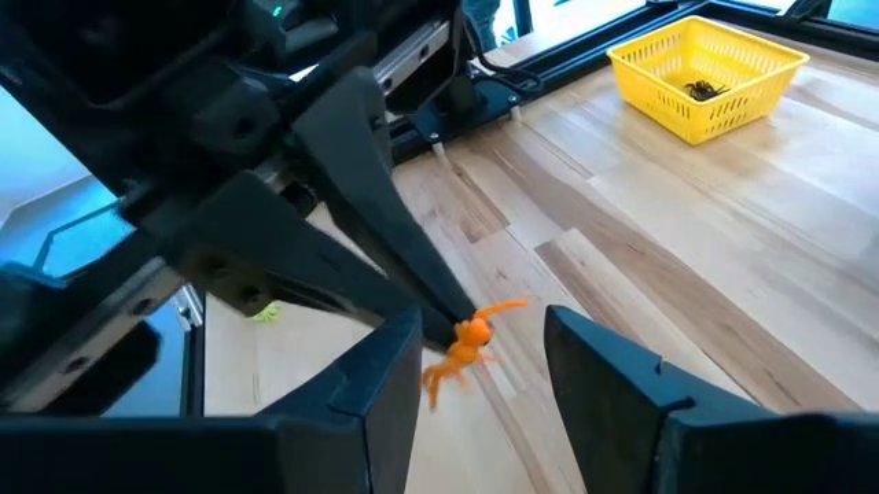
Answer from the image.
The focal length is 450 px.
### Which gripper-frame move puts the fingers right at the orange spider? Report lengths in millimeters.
Left 4 millimetres, down 6 millimetres and forward 6 millimetres

